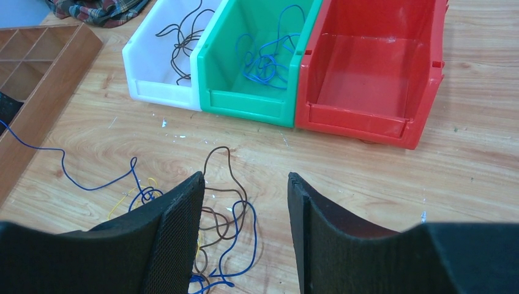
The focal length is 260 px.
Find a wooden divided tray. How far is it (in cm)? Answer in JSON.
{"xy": [48, 53], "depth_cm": 49.3}
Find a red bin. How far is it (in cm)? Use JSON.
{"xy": [372, 76], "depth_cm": 32.3}
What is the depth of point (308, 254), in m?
0.098
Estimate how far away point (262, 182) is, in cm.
29.8
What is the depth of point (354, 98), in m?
0.315
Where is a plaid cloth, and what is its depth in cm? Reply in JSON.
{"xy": [107, 13], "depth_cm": 52.5}
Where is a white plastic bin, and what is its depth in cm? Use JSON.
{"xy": [152, 76], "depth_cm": 38.7}
